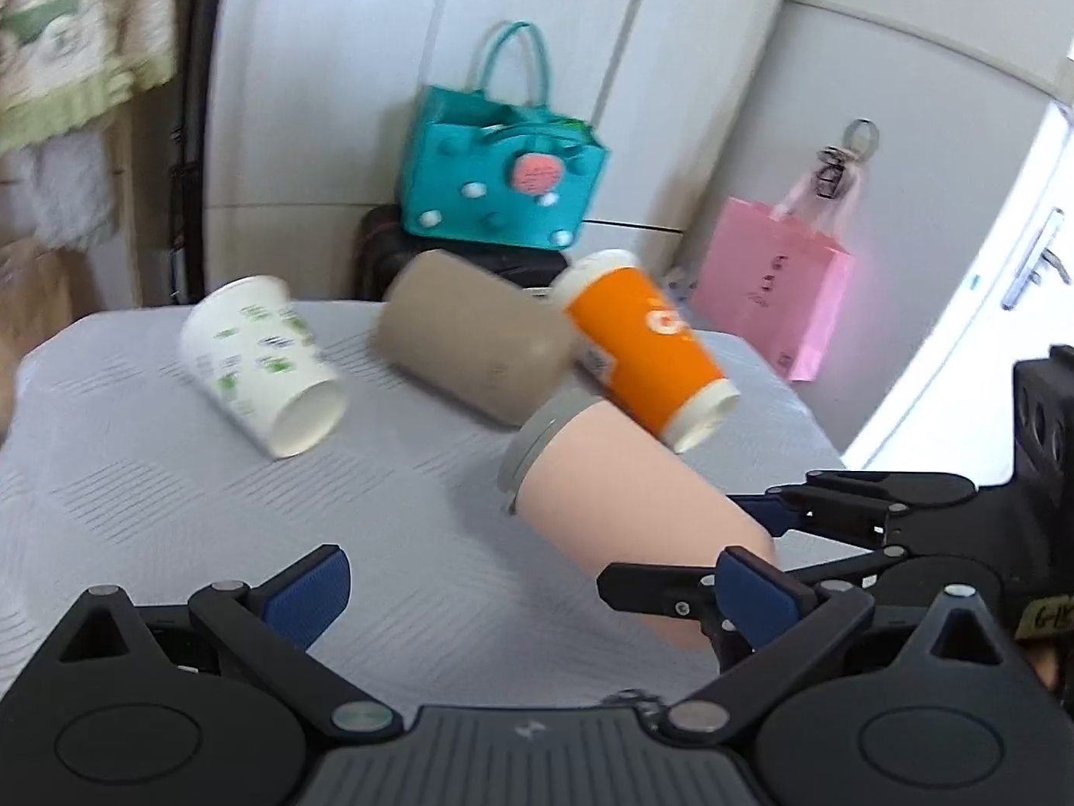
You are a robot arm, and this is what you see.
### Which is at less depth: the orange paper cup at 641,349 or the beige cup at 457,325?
the beige cup

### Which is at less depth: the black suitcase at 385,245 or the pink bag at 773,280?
the black suitcase

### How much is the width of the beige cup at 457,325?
~7.3 centimeters

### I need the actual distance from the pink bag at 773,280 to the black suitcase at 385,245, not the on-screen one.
~69.0 centimeters

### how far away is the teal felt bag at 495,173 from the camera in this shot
~78.5 centimeters

